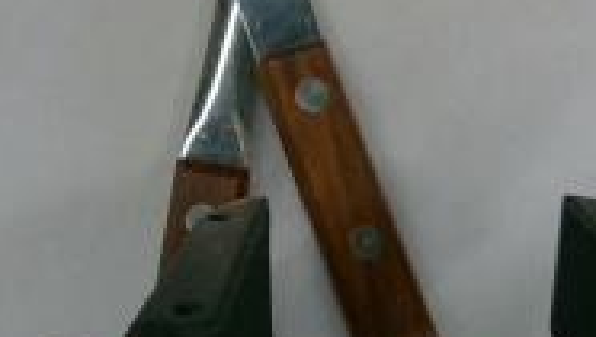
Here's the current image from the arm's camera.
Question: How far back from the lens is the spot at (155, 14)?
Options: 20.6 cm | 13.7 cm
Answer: 13.7 cm

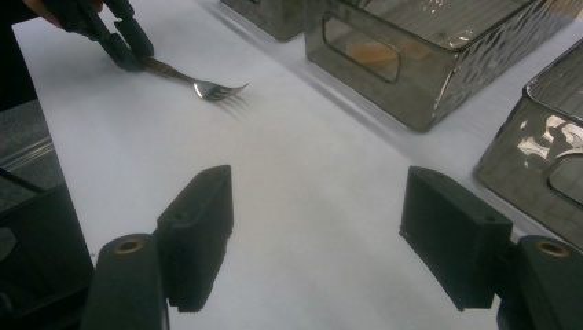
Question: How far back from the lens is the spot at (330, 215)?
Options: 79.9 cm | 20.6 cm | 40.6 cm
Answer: 20.6 cm

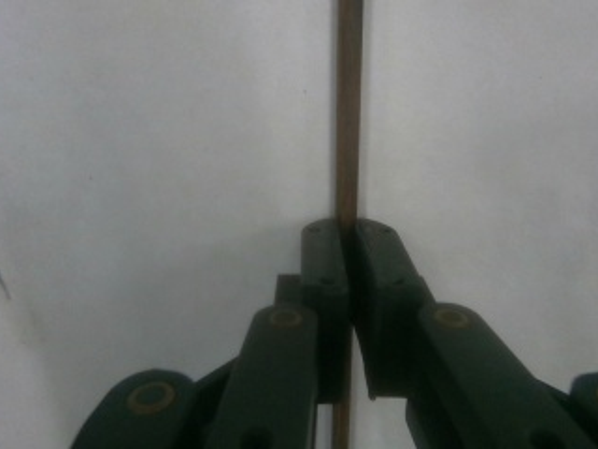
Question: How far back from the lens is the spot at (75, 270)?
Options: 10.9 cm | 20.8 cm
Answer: 10.9 cm

